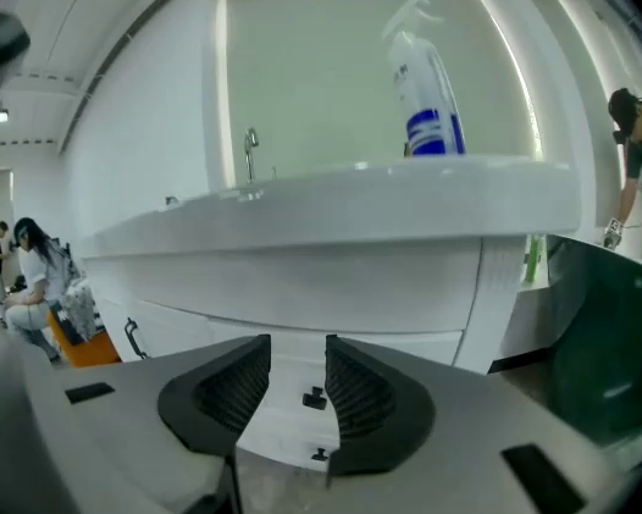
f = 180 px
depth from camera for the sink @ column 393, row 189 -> 9.7 centimetres.
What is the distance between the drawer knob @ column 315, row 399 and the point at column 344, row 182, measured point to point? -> 23.5 centimetres.
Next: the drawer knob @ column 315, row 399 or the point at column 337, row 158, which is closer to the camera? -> The drawer knob @ column 315, row 399.
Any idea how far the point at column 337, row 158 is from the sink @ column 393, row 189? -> 73.8 centimetres.
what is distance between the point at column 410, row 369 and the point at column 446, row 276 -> 9.8 centimetres.
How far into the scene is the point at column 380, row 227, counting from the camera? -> 10.5 centimetres.
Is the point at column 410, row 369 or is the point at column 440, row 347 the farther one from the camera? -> The point at column 440, row 347.
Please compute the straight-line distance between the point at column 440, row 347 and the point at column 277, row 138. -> 91.0 centimetres.
